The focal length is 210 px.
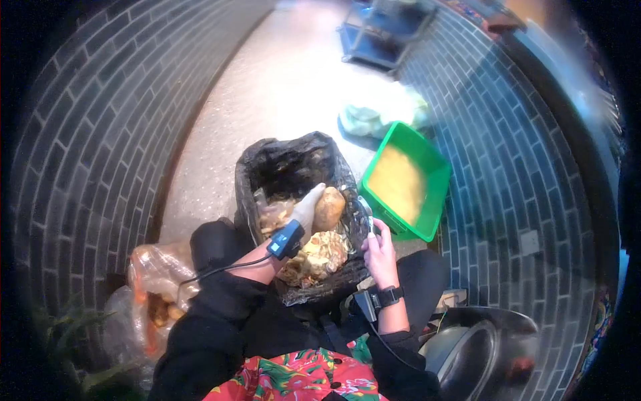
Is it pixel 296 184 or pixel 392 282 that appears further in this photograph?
pixel 296 184

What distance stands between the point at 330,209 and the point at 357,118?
744 mm

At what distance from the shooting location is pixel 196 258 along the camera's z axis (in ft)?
1.13

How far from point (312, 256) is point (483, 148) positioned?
0.92 metres

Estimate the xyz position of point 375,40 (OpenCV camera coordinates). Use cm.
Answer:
(45.2, -139.4, 131.0)

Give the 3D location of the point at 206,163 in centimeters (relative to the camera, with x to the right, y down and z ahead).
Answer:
(-56.6, -19.4, 86.8)

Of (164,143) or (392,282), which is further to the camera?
(164,143)

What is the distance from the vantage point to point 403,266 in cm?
47.1

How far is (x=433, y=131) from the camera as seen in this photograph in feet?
3.47

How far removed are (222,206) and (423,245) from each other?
1015mm

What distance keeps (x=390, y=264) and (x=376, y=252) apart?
0.04 meters

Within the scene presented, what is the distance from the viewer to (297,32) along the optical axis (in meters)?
1.44

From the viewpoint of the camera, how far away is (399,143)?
99.7 cm

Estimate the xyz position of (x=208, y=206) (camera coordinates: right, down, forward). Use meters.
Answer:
(-0.510, 0.013, 0.814)

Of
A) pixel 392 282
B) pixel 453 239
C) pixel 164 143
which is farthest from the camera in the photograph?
pixel 453 239

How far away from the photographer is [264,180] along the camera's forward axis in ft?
2.33

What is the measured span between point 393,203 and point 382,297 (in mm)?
656

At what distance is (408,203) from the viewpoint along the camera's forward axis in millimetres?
950

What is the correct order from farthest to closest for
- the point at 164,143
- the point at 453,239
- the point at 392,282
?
1. the point at 453,239
2. the point at 164,143
3. the point at 392,282

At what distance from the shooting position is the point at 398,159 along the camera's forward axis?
3.367ft

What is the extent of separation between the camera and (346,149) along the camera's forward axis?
116.8 cm

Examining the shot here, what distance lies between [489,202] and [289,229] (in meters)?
0.87
